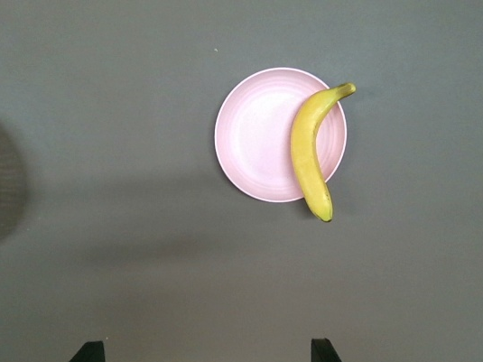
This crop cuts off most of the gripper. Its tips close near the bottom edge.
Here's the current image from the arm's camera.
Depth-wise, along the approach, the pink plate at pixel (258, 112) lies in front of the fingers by three hundred eighty-eight millimetres.
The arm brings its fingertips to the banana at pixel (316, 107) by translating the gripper one hundred thirty-five millimetres right, one hundred seventy-seven millimetres up and three hundred fifty-four millimetres forward.
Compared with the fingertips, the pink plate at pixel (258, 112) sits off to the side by fifty-six millimetres right.
